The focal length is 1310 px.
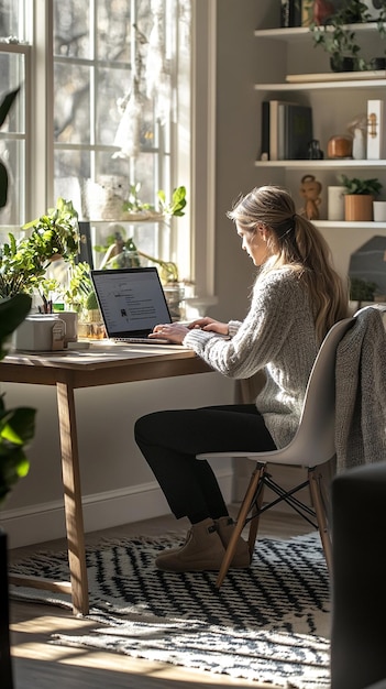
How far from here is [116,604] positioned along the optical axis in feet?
12.7

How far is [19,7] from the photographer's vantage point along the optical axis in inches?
178

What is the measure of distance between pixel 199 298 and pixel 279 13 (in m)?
1.29

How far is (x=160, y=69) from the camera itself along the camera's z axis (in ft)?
16.6

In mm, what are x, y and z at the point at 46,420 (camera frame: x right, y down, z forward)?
(-518, 271, 4648)

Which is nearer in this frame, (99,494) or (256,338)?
(256,338)

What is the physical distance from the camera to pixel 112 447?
495 cm

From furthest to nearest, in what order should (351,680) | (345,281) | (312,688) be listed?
(345,281) > (312,688) > (351,680)

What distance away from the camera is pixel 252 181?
18.1ft

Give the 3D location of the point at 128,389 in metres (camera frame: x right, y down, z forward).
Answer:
(-0.25, 0.17, 4.99)

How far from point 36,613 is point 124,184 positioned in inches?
71.2

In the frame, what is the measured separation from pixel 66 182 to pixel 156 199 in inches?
20.5

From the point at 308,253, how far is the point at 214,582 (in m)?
1.07

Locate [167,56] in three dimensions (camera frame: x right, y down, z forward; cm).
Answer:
(-10, -113, 515)

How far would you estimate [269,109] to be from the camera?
215 inches

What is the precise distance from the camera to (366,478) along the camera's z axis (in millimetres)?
2500

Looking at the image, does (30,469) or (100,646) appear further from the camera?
(30,469)

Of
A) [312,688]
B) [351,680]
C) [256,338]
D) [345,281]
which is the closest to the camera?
[351,680]

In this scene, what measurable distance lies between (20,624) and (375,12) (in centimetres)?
281

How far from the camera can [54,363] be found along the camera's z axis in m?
3.79

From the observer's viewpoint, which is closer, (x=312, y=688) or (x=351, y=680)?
(x=351, y=680)

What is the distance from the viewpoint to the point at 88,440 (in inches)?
190

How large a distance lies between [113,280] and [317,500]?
3.42 ft
